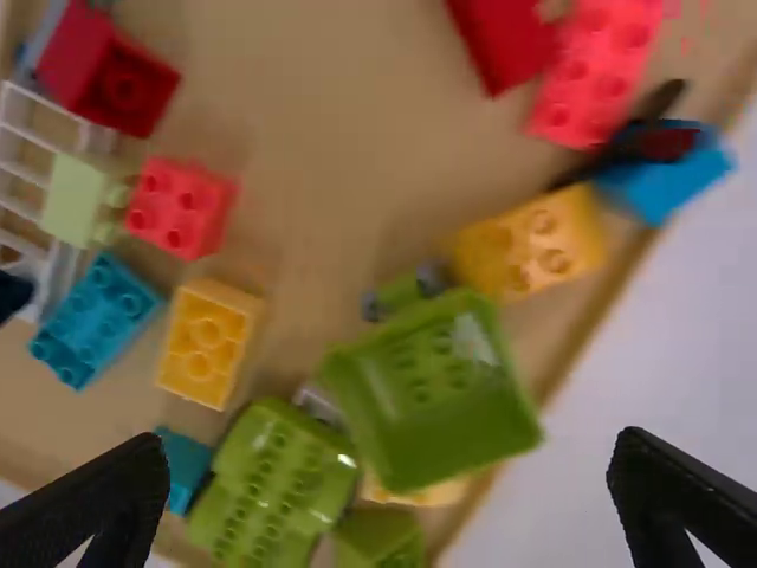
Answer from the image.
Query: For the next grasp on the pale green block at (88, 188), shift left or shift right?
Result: left
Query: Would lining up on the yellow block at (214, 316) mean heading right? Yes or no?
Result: no
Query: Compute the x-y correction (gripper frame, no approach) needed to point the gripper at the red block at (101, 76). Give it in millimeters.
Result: 106 millimeters to the left, 69 millimeters up
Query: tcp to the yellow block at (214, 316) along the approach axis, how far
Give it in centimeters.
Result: 9.8 centimeters
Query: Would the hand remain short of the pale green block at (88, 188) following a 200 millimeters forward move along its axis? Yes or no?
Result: no
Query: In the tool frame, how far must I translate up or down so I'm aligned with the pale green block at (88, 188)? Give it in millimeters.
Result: 30 millimeters up
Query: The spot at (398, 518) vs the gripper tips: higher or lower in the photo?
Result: lower
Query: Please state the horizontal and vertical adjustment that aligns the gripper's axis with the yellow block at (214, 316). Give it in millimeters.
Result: 73 millimeters to the left, 23 millimeters down
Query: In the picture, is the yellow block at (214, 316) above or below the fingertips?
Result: above
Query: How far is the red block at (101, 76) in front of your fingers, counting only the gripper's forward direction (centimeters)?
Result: 11.5 centimeters
